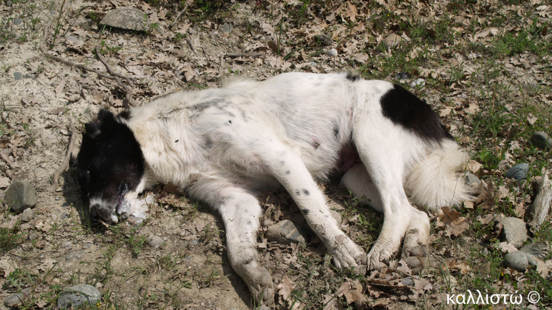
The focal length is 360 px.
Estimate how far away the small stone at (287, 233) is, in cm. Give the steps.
Opposite edges: (265, 235), (298, 230)
Actual span ≈ 30.9 cm
Span in pixels = √((298 − 265)² + (235 − 230)²) = 33 px
Depth = focal length × actual span / span in pixels = 360 × 30.9 / 33 = 337.1 cm
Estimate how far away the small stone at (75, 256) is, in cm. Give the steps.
Opposite edges: (65, 258), (87, 251)
Actual span ≈ 21.8 cm
Span in pixels = √((87 − 65)² + (258 − 251)²) = 23 px
Depth = focal length × actual span / span in pixels = 360 × 21.8 / 23 = 341.2 cm
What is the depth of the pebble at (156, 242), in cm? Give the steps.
Opposite edges: (149, 237), (161, 245)
Actual span ≈ 13.4 cm
Span in pixels = √((161 − 149)² + (245 − 237)²) = 14 px
Depth = focal length × actual span / span in pixels = 360 × 13.4 / 14 = 344.6 cm
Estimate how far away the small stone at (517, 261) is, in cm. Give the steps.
Opposite edges: (503, 262), (528, 262)
Actual span ≈ 21.4 cm
Span in pixels = 528 − 503 = 25 px
Depth = focal length × actual span / span in pixels = 360 × 21.4 / 25 = 308.2 cm
